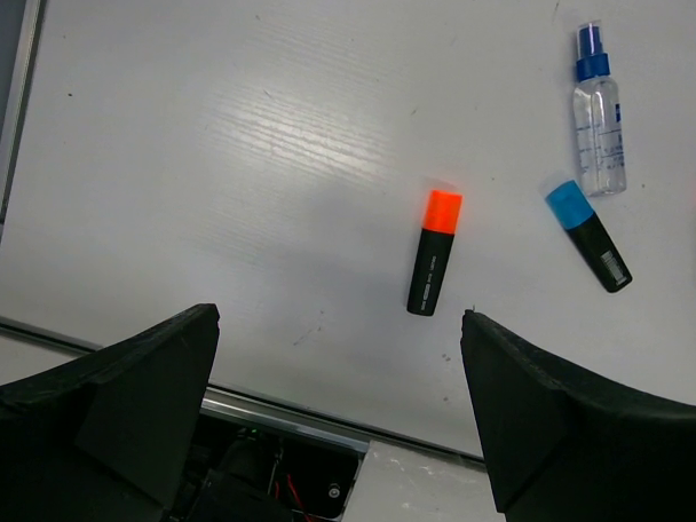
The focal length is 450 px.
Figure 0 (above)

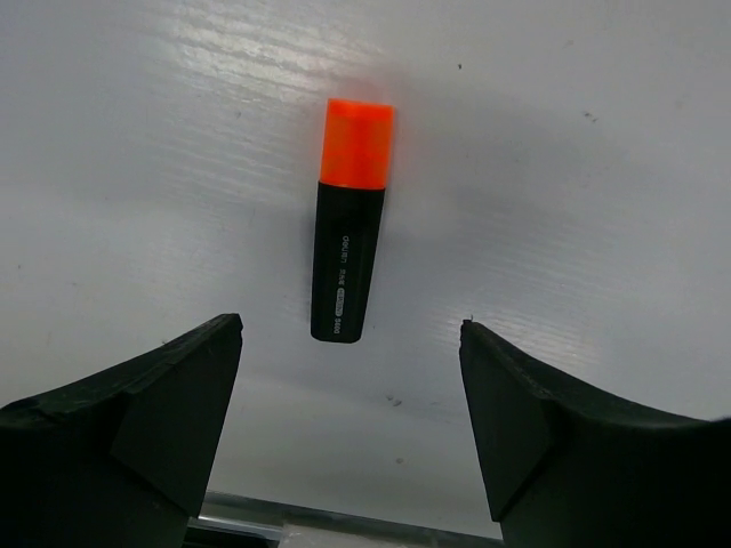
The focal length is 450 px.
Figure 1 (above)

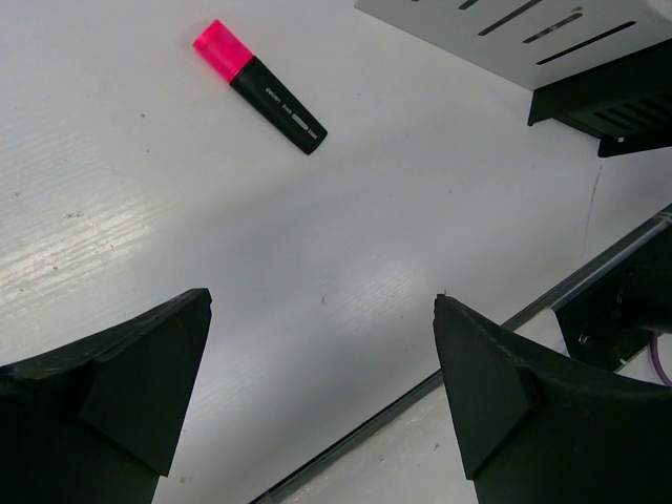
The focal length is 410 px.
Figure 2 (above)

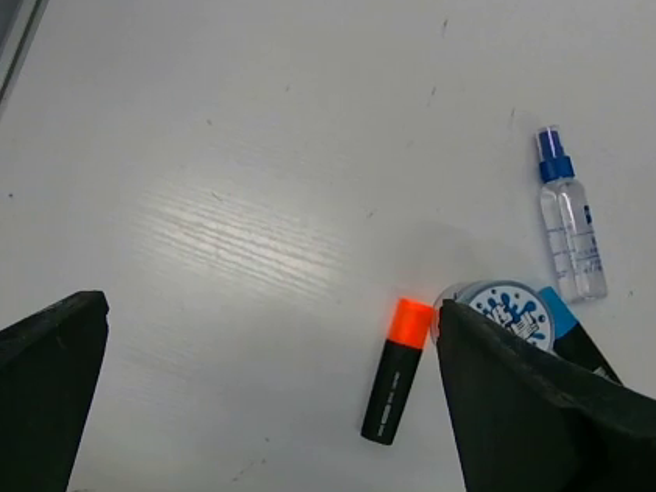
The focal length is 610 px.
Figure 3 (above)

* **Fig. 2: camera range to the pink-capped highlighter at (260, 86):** 0.28 m.
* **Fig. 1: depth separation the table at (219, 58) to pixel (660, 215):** 0.03 m.
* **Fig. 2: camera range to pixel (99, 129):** 0.26 m.
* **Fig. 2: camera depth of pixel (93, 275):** 0.26 m.
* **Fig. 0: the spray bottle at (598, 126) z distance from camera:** 0.34 m.
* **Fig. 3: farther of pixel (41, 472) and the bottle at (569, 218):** The bottle at (569, 218).
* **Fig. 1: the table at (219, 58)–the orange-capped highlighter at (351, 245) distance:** 0.09 m.
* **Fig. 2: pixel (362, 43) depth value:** 0.32 m.
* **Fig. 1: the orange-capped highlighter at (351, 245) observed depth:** 0.19 m.
